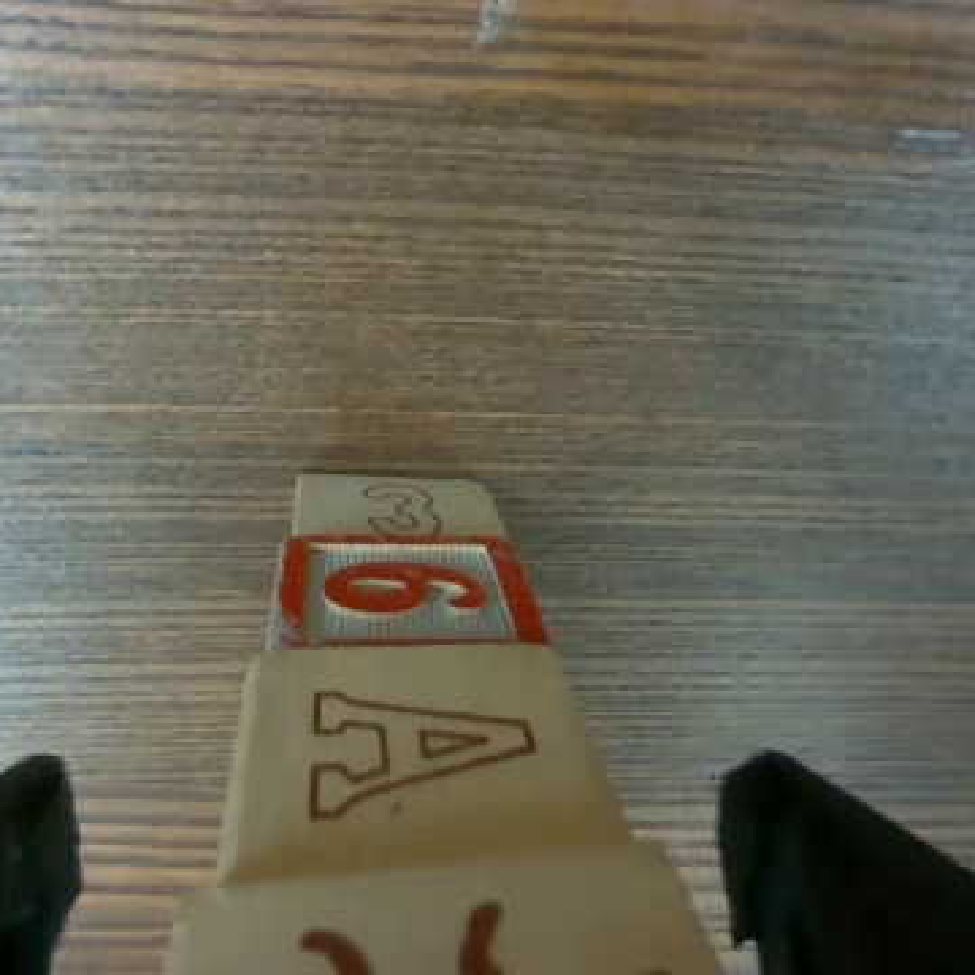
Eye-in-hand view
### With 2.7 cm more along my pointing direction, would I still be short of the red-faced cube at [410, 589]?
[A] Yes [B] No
B

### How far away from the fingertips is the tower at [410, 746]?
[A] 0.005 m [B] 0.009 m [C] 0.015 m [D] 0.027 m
D

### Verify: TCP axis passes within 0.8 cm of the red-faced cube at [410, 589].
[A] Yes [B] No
B

